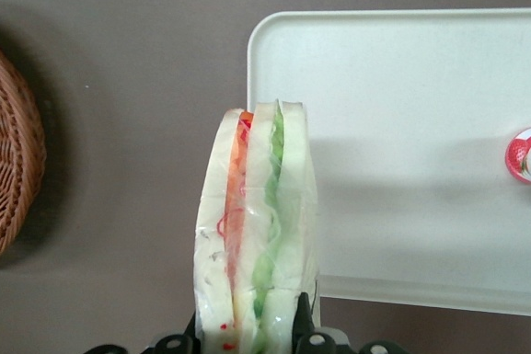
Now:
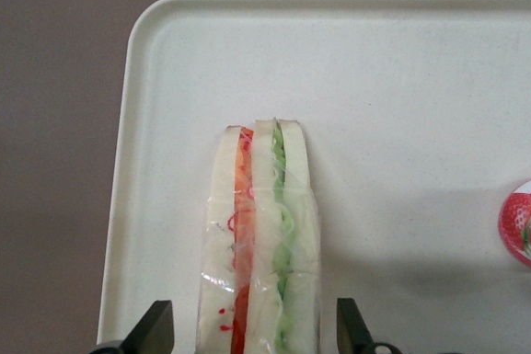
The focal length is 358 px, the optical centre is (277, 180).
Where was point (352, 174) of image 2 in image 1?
[413, 132]
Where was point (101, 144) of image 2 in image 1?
hidden
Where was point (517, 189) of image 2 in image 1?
[518, 136]
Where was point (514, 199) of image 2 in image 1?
[516, 143]
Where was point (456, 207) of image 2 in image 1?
[480, 149]
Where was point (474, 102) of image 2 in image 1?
[492, 81]
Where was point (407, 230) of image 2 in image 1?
[448, 165]
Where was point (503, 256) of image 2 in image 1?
[507, 177]
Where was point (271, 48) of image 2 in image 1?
[352, 47]
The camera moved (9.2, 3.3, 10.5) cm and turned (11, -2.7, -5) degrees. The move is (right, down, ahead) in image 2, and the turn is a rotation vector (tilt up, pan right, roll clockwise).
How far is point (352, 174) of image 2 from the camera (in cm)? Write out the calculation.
In image 1: (413, 132)
Lens distortion: small
Corrected for the turn = (413, 132) rotated by (-11, 2.7, 5) degrees = (433, 214)
Parallax in x = 433 - 352 = 81 px
Pixels from centre = 433 - 277 = 156 px
Depth = (focal length × move right - pixels from centre × move ahead) / parallax = (358 × 9.2 - 156 × 10.5) / 81 = (3293.6 - 1638) / 81 = 1655.6 / 81 = 20.4 cm
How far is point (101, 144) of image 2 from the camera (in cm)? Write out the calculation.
In image 1: hidden, so can't triangulate
Depth by eye ≈ 24.7 cm
